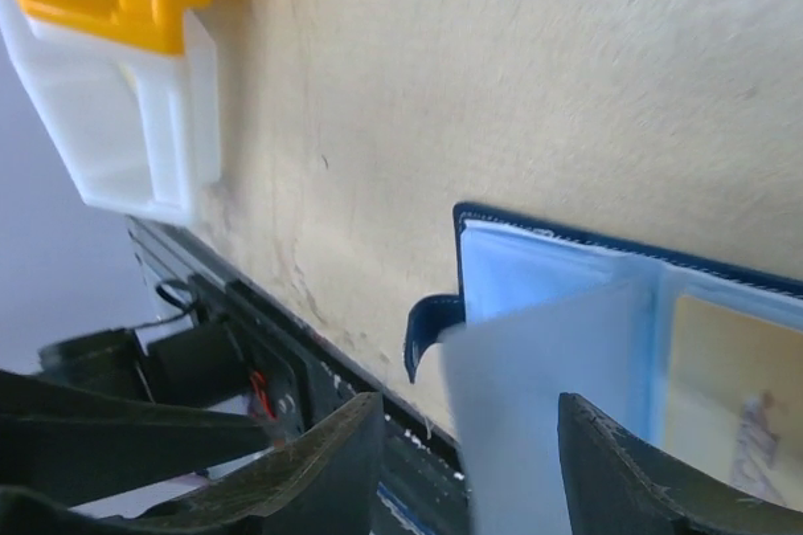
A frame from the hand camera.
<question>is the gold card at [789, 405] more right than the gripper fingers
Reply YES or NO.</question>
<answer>YES.</answer>
